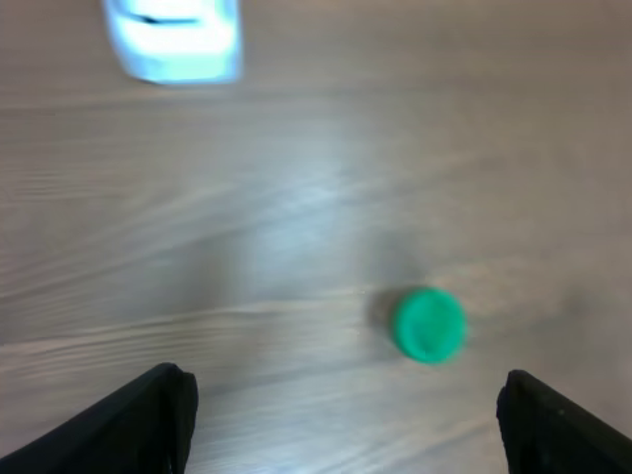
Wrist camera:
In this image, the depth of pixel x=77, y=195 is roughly 40.9 centimetres.
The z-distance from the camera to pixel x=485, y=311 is 46.6 centimetres.
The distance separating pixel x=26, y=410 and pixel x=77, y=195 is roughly 19.5 centimetres.
